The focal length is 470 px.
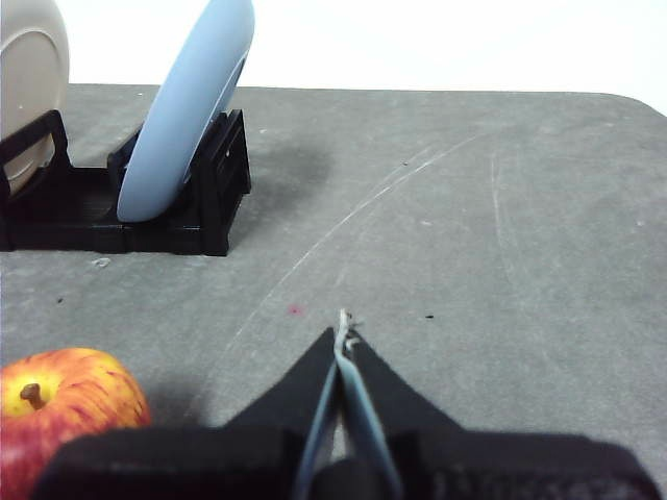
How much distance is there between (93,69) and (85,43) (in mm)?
39

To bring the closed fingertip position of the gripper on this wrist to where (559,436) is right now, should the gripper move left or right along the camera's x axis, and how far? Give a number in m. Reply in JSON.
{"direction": "right", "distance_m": 0.027}

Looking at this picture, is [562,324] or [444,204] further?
[444,204]

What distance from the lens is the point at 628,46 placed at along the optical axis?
678 mm

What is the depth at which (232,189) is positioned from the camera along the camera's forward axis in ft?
1.321

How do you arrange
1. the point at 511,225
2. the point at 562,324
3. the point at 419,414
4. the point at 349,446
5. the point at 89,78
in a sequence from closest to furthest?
the point at 419,414, the point at 349,446, the point at 562,324, the point at 511,225, the point at 89,78

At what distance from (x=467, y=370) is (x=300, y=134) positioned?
0.390 metres

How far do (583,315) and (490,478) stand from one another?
0.297m

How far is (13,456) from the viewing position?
6.28 inches

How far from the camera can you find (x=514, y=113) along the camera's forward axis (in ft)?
2.141

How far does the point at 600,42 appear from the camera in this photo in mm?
678

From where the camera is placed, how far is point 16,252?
0.365 metres

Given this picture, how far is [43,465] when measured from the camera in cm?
16.0

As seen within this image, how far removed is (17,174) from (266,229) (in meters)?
0.210

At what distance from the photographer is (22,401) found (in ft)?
0.590

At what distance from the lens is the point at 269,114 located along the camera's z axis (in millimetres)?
638

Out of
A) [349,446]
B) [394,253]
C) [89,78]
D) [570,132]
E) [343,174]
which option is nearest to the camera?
[349,446]

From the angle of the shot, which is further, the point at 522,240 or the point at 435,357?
the point at 522,240

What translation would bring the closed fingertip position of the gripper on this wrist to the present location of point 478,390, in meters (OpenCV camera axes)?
(0.076, 0.053, 0.127)

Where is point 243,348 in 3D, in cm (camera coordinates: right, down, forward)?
(-6.0, 6.1, 28.5)

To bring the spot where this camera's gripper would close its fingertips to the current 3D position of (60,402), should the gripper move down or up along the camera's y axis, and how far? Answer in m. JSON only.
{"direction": "down", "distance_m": 0.031}

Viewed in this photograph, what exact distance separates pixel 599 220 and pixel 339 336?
37.4 cm

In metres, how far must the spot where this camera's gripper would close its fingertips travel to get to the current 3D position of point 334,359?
0.026

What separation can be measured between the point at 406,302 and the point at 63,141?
346 mm

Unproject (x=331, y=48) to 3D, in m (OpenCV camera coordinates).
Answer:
(-0.015, -0.301, 0.708)

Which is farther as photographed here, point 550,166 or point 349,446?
point 550,166

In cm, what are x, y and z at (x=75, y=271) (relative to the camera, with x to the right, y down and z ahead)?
(-19.5, 1.7, 34.7)
